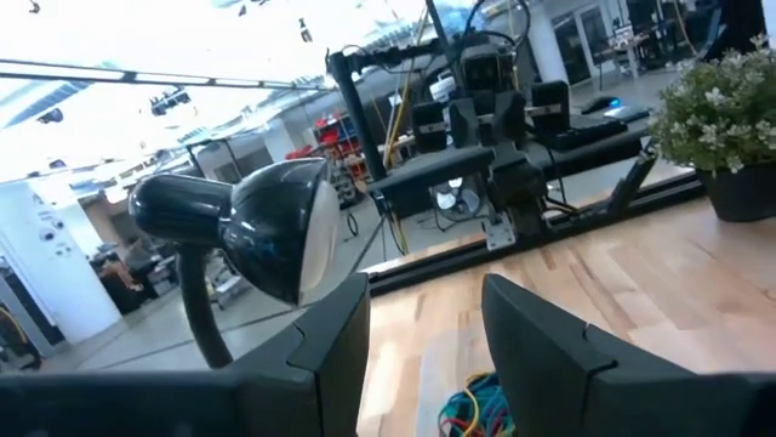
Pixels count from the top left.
Is the pointing axis of your fingers within 5 cm of the lamp @ (249, 219)?
a. Yes
b. No
b
How far forward of the tool tip is the lamp @ (249, 219), along the tool axis?
a. 18 cm
b. 35 cm
c. 9 cm
d. 5 cm
a
